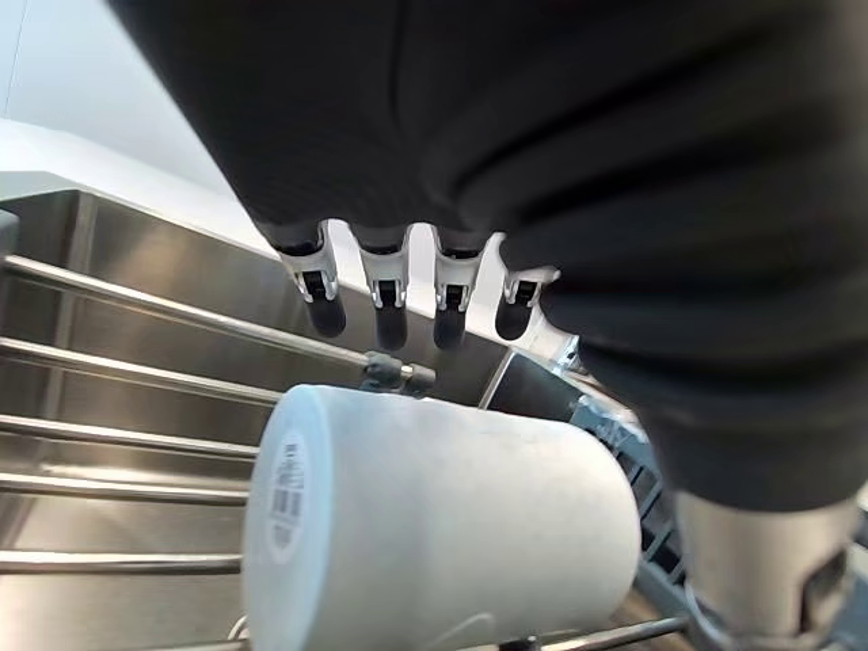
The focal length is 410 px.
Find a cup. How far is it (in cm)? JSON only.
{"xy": [446, 530], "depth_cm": 10.2}
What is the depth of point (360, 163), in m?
0.069
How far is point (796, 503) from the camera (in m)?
0.067
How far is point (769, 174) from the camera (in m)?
0.048
